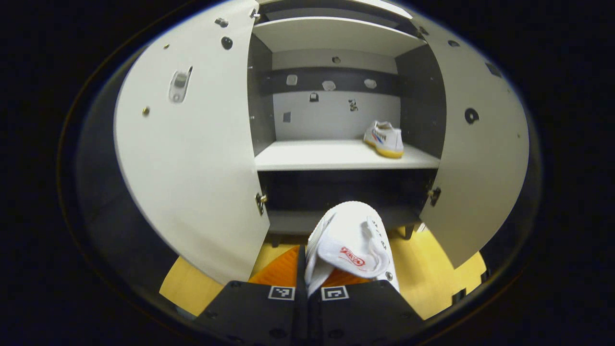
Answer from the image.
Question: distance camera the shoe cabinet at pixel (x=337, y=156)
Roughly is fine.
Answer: Its depth is about 36 cm.

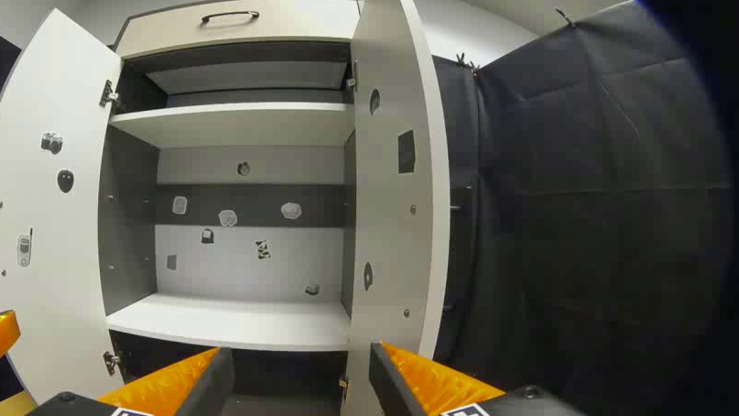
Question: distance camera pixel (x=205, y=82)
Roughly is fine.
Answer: Its depth is about 57 cm.

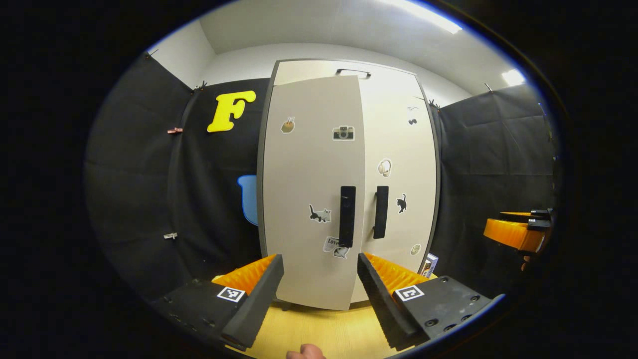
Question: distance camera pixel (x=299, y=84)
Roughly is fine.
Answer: Its depth is about 36 cm.

